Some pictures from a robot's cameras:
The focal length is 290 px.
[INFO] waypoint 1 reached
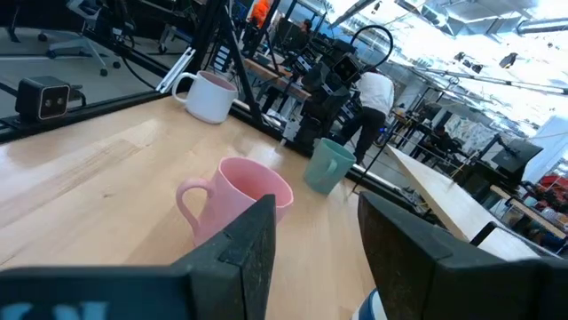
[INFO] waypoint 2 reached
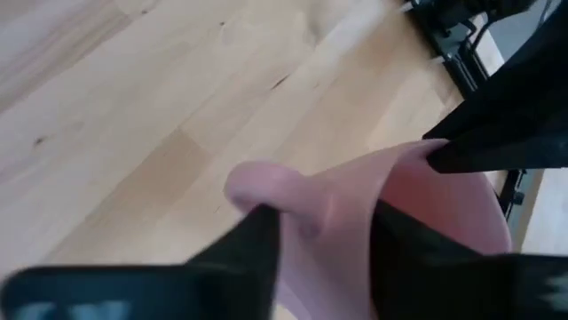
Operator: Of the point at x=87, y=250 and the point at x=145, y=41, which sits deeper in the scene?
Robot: the point at x=145, y=41
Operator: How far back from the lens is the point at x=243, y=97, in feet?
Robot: 1.0 feet
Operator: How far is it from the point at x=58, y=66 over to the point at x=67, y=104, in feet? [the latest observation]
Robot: 0.1 feet
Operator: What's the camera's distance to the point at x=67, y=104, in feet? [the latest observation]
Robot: 0.8 feet
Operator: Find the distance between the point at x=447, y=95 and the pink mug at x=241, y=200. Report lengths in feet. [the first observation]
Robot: 16.7 feet
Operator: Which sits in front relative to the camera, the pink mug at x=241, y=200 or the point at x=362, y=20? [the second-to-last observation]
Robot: the pink mug at x=241, y=200
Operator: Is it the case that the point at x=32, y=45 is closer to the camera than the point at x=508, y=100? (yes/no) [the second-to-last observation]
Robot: yes
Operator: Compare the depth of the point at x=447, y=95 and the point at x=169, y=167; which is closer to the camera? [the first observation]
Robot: the point at x=169, y=167
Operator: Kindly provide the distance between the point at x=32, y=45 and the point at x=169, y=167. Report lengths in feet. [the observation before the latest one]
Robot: 8.7 feet
